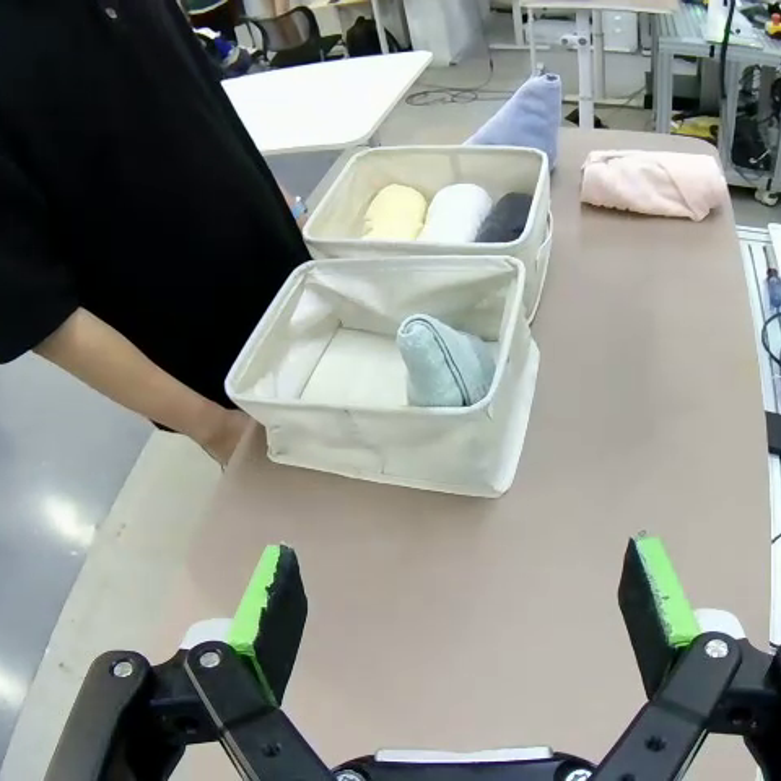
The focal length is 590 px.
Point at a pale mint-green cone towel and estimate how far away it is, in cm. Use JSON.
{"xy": [445, 358], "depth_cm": 50.4}
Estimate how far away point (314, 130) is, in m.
1.239
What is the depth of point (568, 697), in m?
0.452
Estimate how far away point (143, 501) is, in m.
1.750
